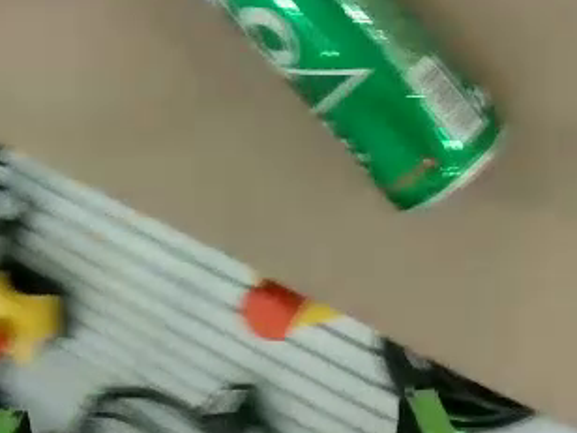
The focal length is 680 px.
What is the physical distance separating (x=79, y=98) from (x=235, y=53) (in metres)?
0.104

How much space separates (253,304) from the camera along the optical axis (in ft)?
1.318

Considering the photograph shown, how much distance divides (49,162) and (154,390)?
1.147 ft

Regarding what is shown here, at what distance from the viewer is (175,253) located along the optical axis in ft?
1.825

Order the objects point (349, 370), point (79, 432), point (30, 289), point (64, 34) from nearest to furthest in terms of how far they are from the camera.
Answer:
point (64, 34)
point (349, 370)
point (30, 289)
point (79, 432)

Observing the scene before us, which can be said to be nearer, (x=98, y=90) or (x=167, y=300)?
(x=98, y=90)

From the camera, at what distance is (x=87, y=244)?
60.0 cm

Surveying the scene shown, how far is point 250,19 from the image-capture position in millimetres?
227

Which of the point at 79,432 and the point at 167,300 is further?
the point at 79,432

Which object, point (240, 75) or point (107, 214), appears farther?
point (107, 214)

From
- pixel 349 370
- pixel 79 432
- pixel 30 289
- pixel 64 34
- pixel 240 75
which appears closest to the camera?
pixel 240 75

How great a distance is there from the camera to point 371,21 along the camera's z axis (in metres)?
0.217

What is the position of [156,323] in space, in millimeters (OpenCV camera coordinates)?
(-120, 99, 611)

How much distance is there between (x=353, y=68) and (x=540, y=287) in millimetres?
140

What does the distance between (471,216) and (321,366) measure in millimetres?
291

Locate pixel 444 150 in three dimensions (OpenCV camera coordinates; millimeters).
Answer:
(53, -21, 223)

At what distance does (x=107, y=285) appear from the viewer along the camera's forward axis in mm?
615

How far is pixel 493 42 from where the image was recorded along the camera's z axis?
9.72 inches

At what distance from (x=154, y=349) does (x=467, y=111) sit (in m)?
0.479

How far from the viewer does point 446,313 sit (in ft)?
1.041

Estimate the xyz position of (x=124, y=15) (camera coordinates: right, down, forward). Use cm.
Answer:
(-7.7, -9.7, 31.1)

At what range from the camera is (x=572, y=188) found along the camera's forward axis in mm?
262

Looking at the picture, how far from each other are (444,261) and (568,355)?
0.076m
